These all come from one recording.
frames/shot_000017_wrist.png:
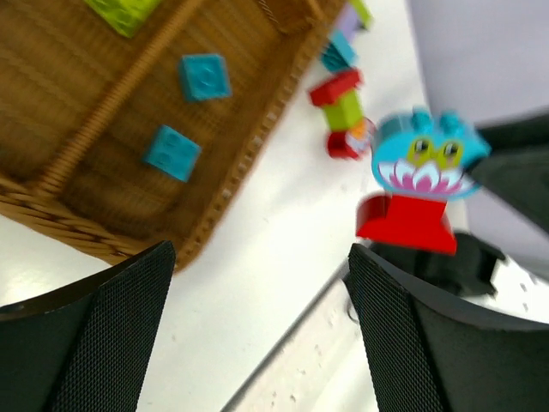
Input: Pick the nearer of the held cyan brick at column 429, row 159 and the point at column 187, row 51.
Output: The held cyan brick at column 429, row 159
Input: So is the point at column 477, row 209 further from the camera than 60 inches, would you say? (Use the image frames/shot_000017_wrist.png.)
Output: No
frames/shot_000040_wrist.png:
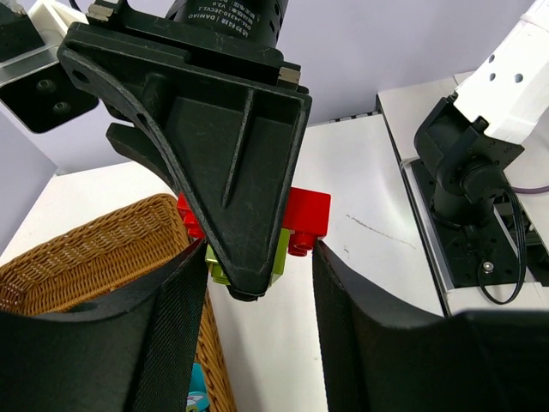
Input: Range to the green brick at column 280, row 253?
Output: 5.5 inches
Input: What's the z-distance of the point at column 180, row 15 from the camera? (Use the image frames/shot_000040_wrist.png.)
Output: 6.4 inches
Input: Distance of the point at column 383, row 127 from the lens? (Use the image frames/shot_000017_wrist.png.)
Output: 7.2 inches
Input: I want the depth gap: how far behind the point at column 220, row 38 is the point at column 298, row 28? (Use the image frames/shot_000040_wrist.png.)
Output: 15.1 inches
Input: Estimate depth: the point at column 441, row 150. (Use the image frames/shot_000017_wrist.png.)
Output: 6.7 inches
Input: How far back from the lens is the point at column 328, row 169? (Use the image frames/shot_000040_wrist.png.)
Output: 20.9 inches
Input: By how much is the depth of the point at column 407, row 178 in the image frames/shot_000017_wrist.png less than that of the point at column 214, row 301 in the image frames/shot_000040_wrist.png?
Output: 9.6 inches
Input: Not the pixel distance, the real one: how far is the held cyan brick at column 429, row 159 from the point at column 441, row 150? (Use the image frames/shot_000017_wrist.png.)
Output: 0.3 inches
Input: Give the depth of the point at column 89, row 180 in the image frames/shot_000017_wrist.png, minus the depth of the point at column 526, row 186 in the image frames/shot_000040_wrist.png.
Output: -7.6 inches
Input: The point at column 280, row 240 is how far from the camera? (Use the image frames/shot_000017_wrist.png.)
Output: 15.0 inches
